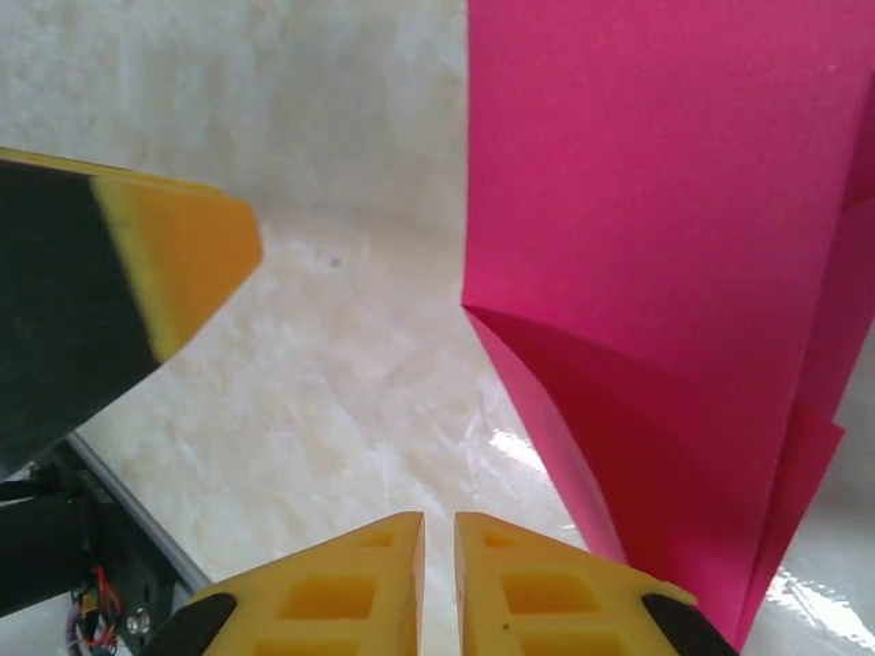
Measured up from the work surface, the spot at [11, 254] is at 105 mm.
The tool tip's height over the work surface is 58 mm.
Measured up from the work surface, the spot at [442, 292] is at 0 mm.
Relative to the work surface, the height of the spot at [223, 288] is 70 mm.
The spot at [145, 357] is 87 mm above the work surface.
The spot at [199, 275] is 77 mm above the work surface.
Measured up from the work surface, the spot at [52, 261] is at 101 mm.
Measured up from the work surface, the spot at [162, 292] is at 85 mm.
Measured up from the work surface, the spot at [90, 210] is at 96 mm.
